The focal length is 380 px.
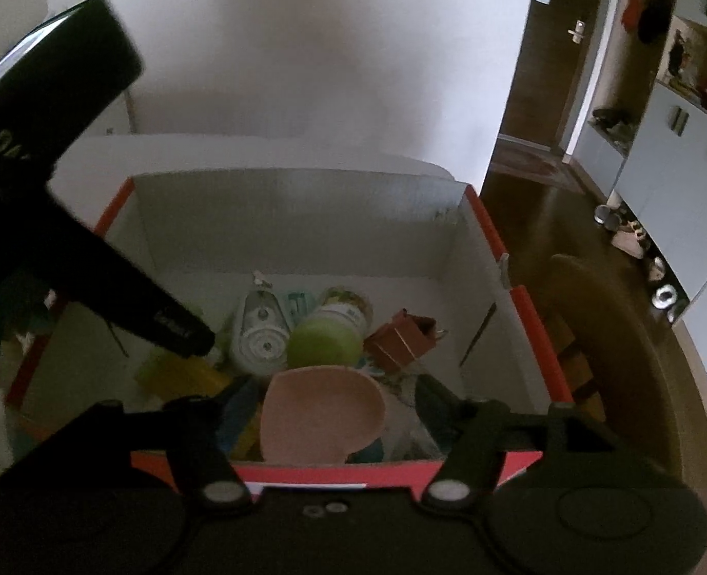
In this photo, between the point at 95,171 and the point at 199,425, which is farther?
the point at 95,171

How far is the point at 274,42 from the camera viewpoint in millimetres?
964

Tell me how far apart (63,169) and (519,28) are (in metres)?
1.197

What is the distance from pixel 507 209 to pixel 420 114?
1054 mm

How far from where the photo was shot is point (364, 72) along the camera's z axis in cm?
102.8

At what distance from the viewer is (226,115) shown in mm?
1138

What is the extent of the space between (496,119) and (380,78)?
396 millimetres

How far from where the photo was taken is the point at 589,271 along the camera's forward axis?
35.4cm

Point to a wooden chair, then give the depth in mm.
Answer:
(603, 352), 325 mm

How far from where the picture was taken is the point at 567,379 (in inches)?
15.20

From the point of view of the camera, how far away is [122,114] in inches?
41.34

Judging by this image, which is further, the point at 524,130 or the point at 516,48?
the point at 524,130

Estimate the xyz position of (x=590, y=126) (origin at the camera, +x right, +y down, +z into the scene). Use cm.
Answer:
(170.5, -115.2, 217.6)

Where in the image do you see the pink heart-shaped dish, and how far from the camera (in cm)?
(320, 414), 19.5 cm

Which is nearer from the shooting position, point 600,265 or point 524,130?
point 600,265

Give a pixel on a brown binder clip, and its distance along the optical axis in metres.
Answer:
(399, 340), 0.251 metres

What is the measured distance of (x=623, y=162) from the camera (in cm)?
185.5

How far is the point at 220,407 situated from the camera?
101 mm

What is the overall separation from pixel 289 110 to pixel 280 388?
1.130 m

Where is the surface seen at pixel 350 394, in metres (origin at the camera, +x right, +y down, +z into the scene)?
(-0.002, 0.056, 0.196)
